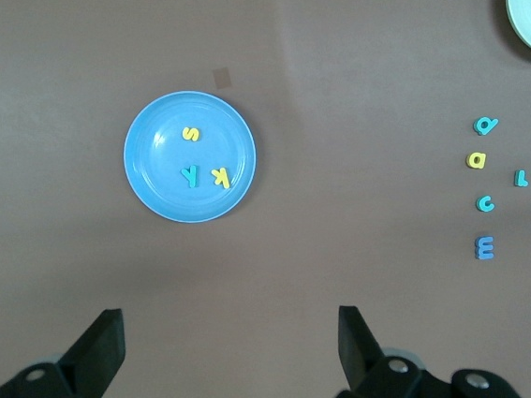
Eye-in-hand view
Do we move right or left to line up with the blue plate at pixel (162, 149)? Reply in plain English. The answer is left.
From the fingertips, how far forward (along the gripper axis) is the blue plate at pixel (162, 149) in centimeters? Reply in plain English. I'd say 40.4 cm.
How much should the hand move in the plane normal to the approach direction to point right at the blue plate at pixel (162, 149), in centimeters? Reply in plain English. Move the gripper 13.5 cm left and 7.0 cm up.
